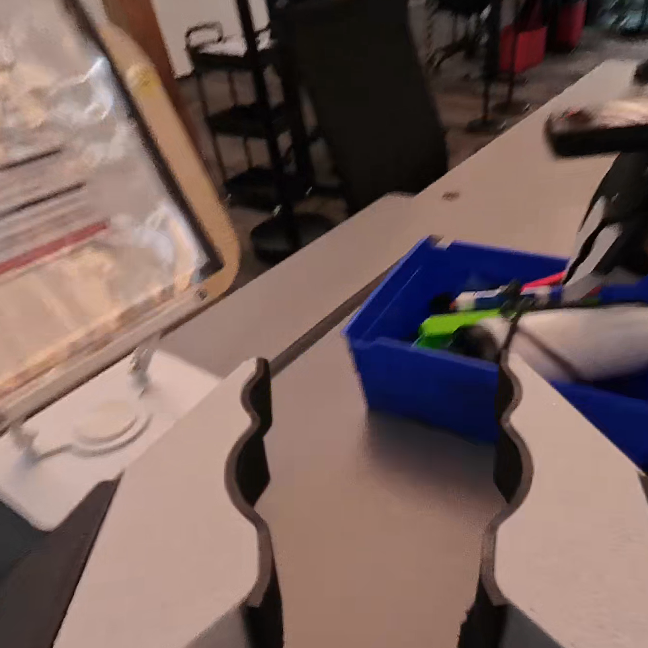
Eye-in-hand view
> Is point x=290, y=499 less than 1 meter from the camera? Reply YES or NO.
YES
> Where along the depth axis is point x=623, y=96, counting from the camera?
1.474 meters
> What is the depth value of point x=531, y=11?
4.481 meters
